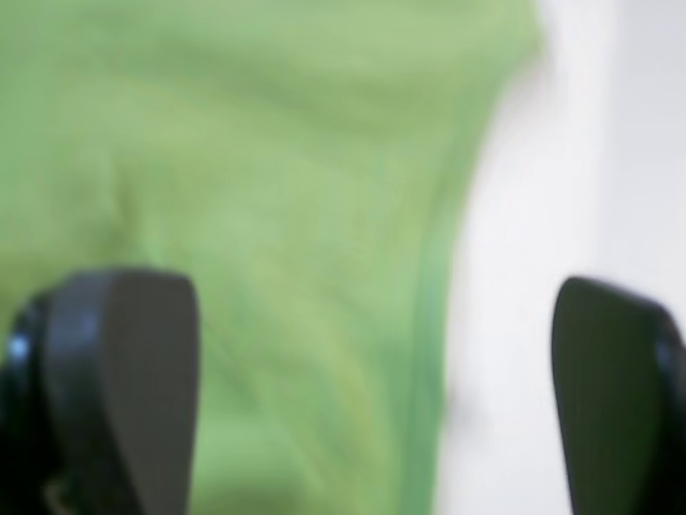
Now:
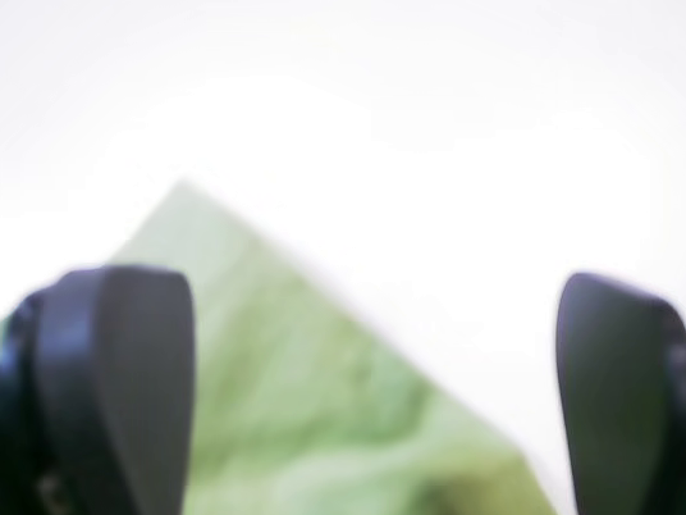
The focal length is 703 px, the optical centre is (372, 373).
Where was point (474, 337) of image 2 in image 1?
out of view
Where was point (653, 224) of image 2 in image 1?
out of view
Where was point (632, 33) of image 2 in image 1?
out of view
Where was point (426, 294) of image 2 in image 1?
out of view
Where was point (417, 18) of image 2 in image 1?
out of view
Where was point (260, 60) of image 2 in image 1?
out of view
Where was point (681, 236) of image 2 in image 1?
out of view
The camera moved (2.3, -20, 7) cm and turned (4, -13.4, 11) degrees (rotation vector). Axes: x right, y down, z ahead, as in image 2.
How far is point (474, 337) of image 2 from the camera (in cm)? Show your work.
In image 1: out of view, so can't triangulate
Depth ~ 18.7 cm
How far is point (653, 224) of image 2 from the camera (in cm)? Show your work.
In image 1: out of view, so can't triangulate
Depth ~ 19.4 cm
